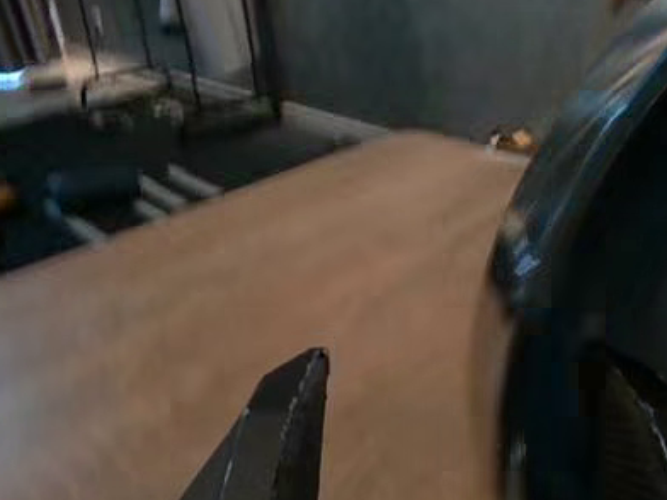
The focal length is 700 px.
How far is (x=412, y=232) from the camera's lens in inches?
21.21

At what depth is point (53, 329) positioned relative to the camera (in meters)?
0.45

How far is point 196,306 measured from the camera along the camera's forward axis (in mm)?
460

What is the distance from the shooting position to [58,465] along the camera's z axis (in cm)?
34.2

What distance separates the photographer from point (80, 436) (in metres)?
0.36

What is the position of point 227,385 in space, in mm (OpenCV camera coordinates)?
(-58, 75, 387)

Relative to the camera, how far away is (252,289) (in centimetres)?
47.6

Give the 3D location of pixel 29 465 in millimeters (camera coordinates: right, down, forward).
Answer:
(-147, 105, 343)

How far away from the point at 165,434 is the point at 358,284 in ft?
0.56

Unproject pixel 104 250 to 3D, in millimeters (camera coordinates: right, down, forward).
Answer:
(-174, 1, 545)

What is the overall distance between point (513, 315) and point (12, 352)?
406 millimetres

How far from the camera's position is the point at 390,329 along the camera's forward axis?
422 millimetres

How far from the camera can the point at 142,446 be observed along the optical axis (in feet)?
1.15

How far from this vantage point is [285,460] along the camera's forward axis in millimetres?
79
